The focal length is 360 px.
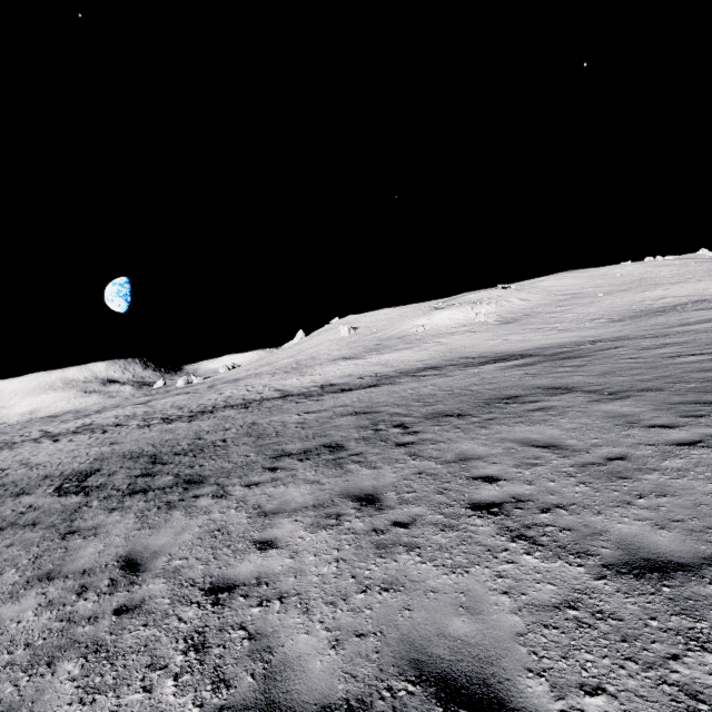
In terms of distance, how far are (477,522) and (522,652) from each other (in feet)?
7.24

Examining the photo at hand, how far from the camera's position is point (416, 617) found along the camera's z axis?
376 centimetres

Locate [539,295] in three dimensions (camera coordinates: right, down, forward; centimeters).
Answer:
(2660, -881, 5175)

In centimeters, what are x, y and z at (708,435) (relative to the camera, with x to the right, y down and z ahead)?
(655, 148, 662)

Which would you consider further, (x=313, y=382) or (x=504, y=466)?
(x=313, y=382)

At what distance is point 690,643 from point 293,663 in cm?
348

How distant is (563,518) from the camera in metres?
4.96

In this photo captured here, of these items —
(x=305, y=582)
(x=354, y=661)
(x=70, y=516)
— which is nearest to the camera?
(x=354, y=661)

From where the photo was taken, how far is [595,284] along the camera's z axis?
172 ft

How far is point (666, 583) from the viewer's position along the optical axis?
355 centimetres

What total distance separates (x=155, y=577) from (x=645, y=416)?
1038cm

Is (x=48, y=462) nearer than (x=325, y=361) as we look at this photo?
Yes

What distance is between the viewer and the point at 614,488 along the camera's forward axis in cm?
546

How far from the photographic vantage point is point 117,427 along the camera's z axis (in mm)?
29875

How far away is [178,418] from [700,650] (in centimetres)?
2957

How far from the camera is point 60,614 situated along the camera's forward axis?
16.8ft

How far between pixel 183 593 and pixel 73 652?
1.23 m

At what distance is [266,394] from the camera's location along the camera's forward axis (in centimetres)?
3188

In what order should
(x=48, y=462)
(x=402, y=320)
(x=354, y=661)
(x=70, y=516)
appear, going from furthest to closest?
1. (x=402, y=320)
2. (x=48, y=462)
3. (x=70, y=516)
4. (x=354, y=661)

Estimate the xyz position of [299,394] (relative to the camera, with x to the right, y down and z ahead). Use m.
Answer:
(-4.30, 2.93, 27.22)

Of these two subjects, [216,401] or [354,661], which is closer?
[354,661]

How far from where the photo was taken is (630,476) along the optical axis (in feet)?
18.8

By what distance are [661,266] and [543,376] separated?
6170 centimetres
